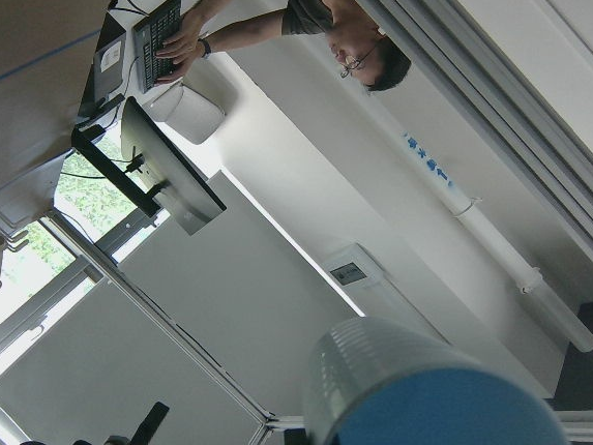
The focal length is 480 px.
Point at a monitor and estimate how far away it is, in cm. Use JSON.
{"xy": [175, 185], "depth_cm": 115.4}
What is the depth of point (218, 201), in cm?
103.9
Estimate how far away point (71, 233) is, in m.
1.355
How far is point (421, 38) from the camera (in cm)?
45.4
